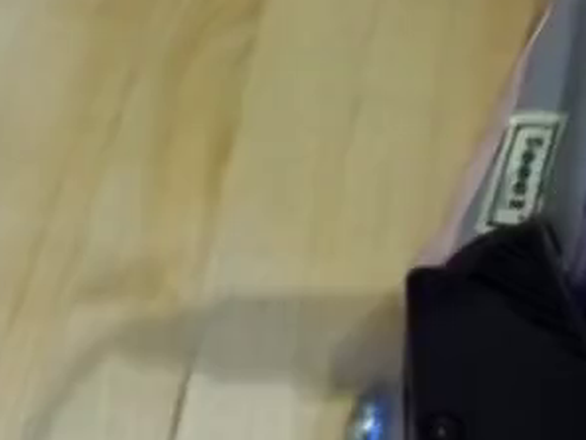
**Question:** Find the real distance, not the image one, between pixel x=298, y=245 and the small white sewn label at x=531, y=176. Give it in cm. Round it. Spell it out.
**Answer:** twelve centimetres

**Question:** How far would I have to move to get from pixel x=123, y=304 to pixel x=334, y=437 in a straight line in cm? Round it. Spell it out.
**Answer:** nine centimetres

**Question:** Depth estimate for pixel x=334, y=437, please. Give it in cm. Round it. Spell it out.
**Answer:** twenty-five centimetres

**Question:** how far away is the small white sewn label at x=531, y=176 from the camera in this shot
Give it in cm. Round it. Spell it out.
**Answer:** sixteen centimetres

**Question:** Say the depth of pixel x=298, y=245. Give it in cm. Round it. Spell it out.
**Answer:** twenty-seven centimetres

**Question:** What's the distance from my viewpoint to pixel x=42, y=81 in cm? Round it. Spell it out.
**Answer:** thirty centimetres

